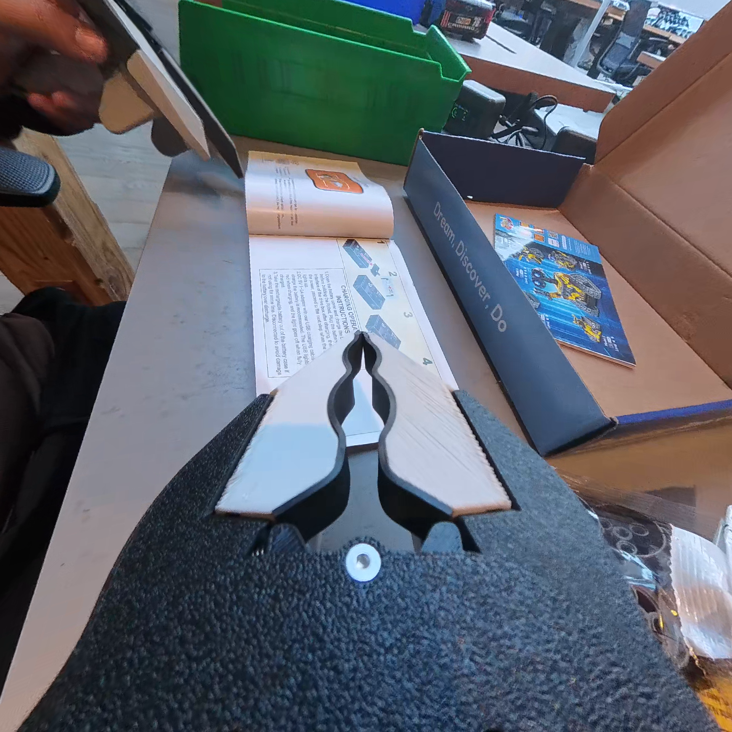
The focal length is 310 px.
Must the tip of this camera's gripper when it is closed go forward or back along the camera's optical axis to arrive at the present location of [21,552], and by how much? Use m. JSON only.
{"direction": "forward", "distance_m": 0.031}

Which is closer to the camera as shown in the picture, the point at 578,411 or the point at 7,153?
the point at 578,411

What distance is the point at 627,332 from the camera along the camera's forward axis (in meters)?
0.287

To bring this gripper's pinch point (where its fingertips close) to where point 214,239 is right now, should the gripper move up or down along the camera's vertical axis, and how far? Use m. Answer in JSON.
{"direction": "up", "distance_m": 0.092}

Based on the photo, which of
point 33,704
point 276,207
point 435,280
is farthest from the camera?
point 435,280

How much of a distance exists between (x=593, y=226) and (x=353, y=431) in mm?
396

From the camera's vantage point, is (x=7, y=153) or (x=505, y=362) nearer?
(x=505, y=362)

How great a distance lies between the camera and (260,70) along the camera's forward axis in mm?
311

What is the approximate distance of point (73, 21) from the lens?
0.197 m

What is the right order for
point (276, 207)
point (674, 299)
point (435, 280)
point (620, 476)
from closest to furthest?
point (620, 476) → point (276, 207) → point (435, 280) → point (674, 299)

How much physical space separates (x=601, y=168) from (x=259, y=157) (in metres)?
0.398

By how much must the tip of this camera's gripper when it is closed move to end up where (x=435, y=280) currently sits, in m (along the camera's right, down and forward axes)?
(0.064, -0.064, 0.128)

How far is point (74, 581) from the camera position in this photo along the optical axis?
12.6 centimetres

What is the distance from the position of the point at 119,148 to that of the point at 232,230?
1928 millimetres

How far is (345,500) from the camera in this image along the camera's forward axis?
0.252ft

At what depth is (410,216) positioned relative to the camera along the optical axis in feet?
1.099

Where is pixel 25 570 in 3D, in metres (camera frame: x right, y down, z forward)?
(-0.204, 0.123, 0.184)

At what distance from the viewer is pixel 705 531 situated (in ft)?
0.568

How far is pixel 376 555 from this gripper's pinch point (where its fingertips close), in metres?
0.110

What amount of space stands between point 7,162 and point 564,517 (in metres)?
0.557

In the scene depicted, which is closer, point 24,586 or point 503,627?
point 503,627

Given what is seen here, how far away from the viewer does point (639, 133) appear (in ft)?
1.141

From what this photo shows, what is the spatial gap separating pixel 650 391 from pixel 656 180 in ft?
0.802

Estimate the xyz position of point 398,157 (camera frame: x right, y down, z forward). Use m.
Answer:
(0.042, -0.267, 0.393)

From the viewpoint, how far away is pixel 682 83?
320 millimetres

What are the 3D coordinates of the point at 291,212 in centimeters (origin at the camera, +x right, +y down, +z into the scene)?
(-6.2, -12.8, 25.7)

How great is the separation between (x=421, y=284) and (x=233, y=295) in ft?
0.510
